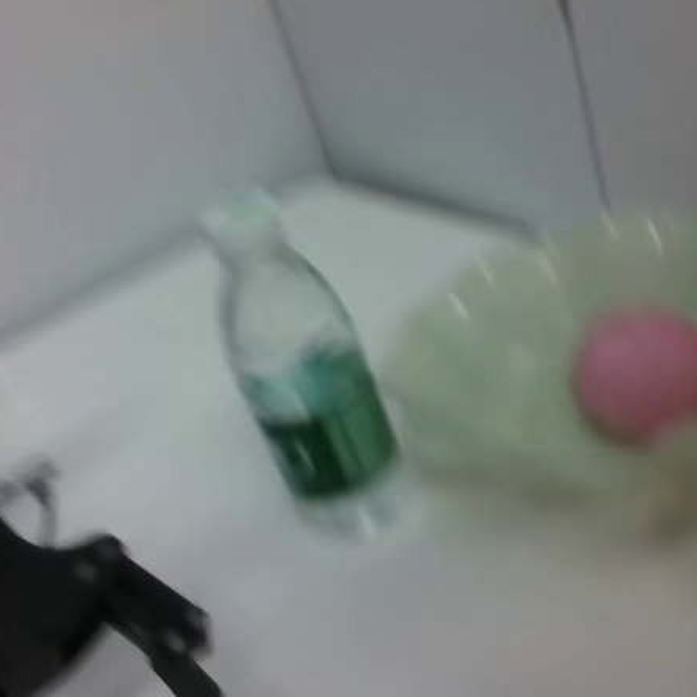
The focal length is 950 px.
Operator: How wide does the hand have to open to take the bottle at (306, 398)? (Unit: inches) Roughly is fine. Answer in JSON.
Robot: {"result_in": 2}
